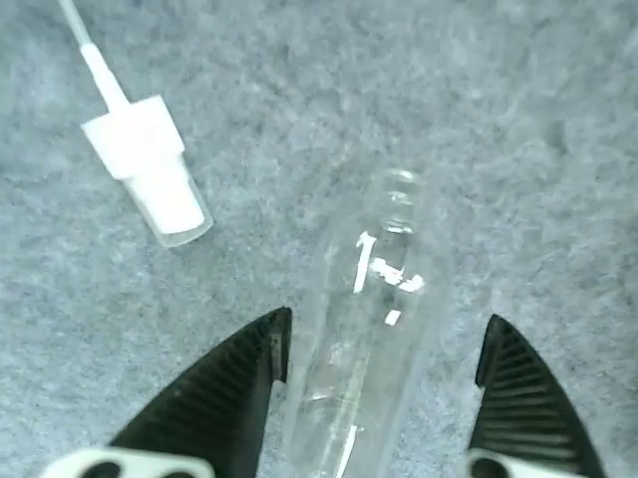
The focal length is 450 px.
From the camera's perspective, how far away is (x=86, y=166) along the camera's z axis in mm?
145

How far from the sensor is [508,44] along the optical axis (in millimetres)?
125

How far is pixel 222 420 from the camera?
87mm

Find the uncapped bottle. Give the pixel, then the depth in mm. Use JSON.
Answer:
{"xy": [368, 340], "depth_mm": 171}

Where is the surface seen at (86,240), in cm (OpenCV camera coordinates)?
(-8.5, 0.0, 15.6)

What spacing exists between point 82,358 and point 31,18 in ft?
0.409

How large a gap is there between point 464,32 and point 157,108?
0.284ft

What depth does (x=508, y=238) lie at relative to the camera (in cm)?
15.0

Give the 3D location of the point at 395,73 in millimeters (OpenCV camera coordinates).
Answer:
(18, -48, 129)

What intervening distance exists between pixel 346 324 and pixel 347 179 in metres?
0.057

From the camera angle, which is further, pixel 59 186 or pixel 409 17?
pixel 59 186

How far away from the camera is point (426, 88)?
13.1 centimetres

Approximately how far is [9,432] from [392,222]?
20.0cm

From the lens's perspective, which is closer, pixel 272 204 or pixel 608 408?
pixel 272 204

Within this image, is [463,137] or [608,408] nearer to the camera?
[463,137]

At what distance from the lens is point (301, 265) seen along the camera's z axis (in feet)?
0.519

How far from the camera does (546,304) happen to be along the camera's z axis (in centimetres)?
16.1

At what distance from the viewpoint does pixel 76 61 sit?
0.131 m
